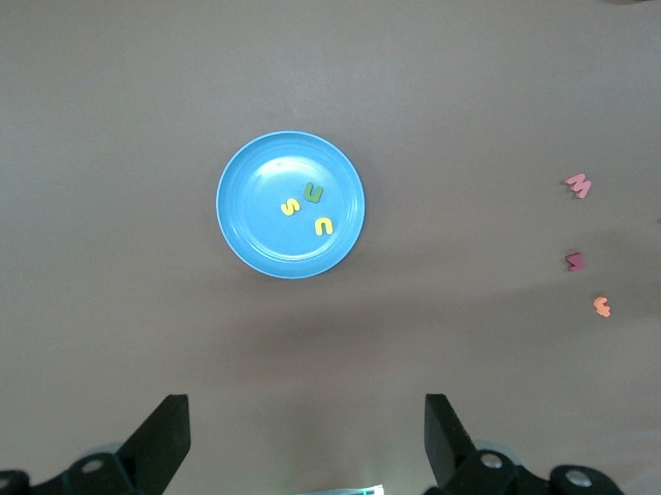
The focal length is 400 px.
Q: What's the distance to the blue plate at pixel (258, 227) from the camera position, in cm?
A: 55 cm
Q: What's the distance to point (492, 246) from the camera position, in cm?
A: 58 cm
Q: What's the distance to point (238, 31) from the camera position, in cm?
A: 51 cm
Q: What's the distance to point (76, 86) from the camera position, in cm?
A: 52 cm
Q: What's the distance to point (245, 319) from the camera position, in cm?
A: 59 cm
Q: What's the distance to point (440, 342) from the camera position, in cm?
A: 60 cm
